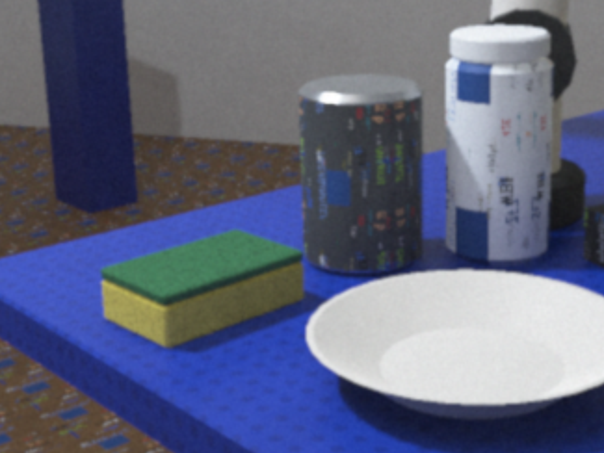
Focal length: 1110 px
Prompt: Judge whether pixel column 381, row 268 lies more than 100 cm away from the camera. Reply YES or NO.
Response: NO.

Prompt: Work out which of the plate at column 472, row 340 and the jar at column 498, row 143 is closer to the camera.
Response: Should be the plate.

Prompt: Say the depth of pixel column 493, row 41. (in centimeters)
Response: 62.7 cm or so.

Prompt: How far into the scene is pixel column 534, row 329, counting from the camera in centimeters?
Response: 56.1 cm from the camera.

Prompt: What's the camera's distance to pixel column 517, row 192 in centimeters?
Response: Pixel column 517, row 192 sits about 65.1 cm away.

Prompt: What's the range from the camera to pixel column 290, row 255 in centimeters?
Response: That's 61.5 cm.

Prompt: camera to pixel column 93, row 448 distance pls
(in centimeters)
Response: The camera is 215.8 cm from pixel column 93, row 448.

